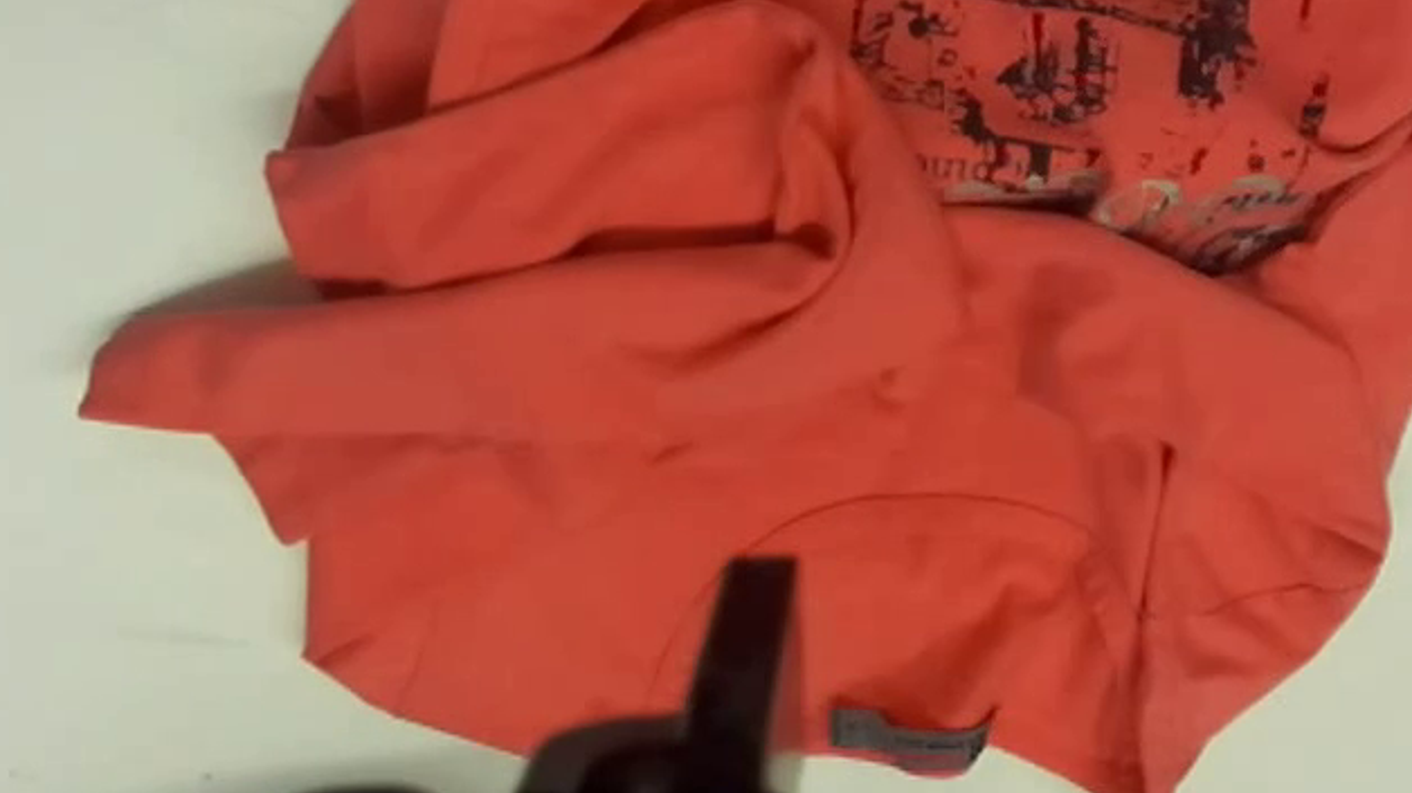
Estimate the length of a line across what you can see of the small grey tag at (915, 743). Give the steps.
Actual span ≈ 4.9 cm
Endpoints: (830, 733), (982, 752)
Span in the image = √((982 - 830)² + (752 - 733)²) = 153 px
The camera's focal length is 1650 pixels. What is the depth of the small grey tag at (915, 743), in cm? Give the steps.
Depth = focal length × actual span / span in the image = 1650 × 4.9 / 153 = 52.8 cm
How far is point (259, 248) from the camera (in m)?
0.463
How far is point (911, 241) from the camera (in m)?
0.436
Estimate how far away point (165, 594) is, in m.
0.507
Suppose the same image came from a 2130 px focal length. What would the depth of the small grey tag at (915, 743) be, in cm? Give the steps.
Depth = focal length × actual span / span in the image = 2130 × 4.9 / 153 = 68.2 cm
